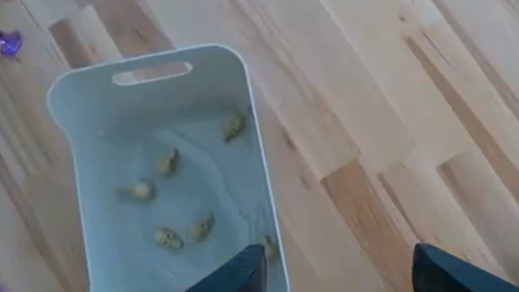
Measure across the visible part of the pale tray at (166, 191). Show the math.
Real size ≈ 14.4 cm
Edge pixels: (79, 206), (269, 182)
Size in pixels = √((269 − 79)² + (206 − 182)²) = 192 px
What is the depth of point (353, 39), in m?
0.37
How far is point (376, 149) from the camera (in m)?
0.36
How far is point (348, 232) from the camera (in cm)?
34.8
